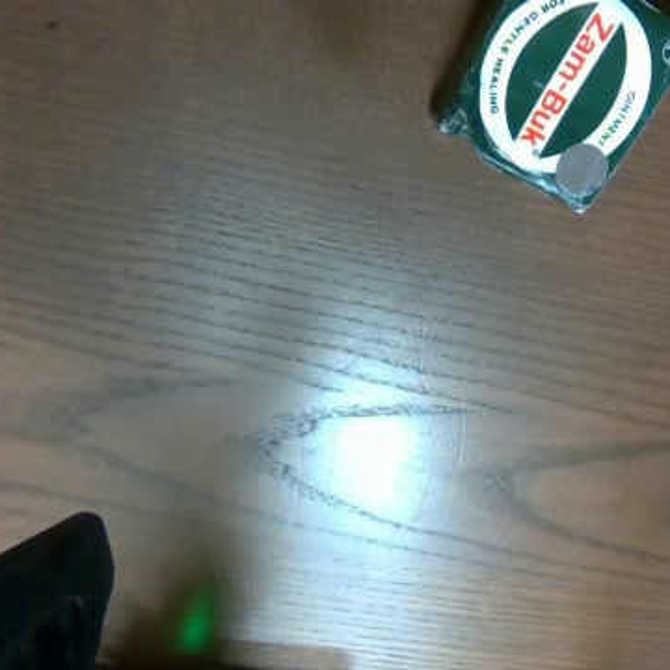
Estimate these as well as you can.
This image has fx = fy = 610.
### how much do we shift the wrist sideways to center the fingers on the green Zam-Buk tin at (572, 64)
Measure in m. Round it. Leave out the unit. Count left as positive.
-0.05

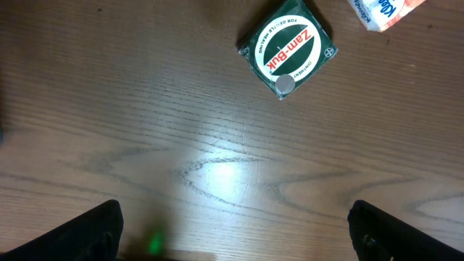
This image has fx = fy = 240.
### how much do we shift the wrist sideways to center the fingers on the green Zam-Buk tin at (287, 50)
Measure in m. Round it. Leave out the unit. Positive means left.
-0.05

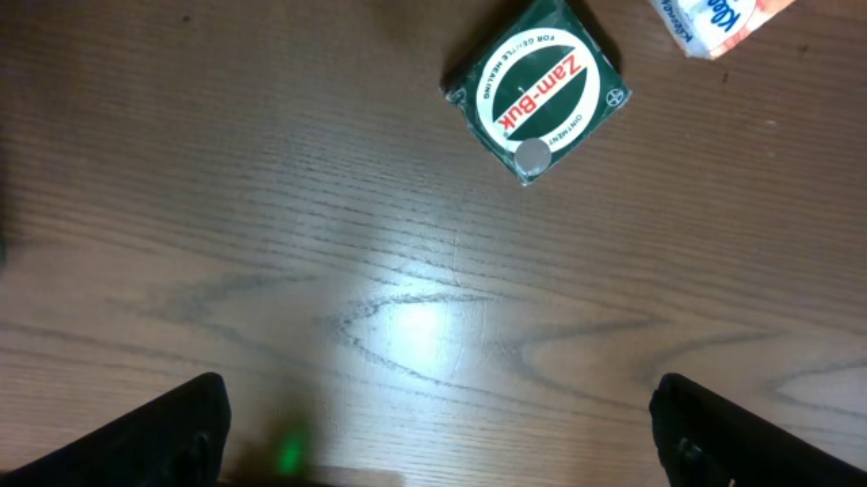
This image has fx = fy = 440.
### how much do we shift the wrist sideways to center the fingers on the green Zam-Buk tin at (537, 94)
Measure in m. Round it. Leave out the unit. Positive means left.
-0.05

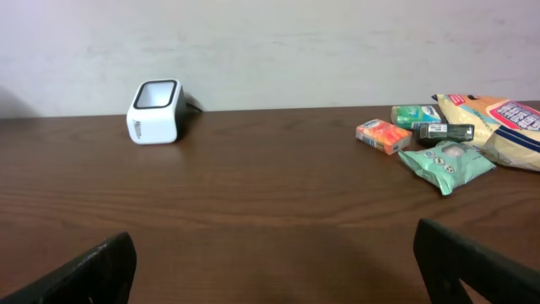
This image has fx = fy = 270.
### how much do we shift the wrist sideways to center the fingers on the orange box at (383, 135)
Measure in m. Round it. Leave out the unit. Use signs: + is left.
-0.18

